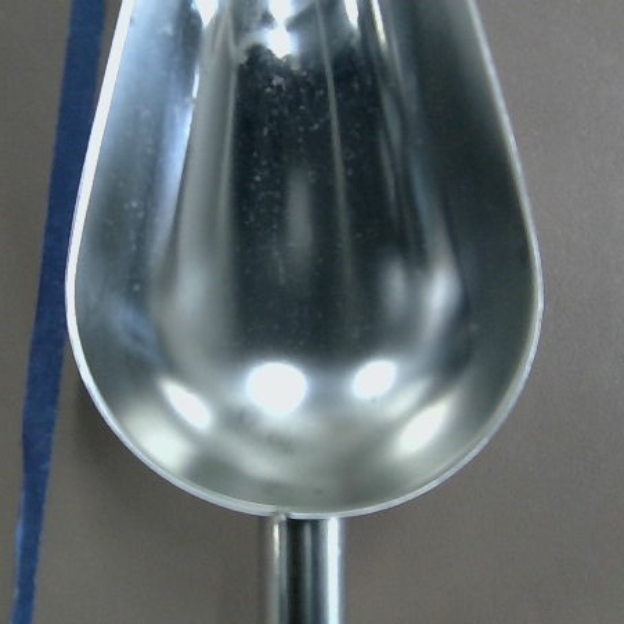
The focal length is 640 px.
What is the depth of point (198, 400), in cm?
14.7
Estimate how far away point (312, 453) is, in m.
0.14
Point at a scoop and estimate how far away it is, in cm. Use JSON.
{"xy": [305, 269], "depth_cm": 15.7}
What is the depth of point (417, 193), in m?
0.16
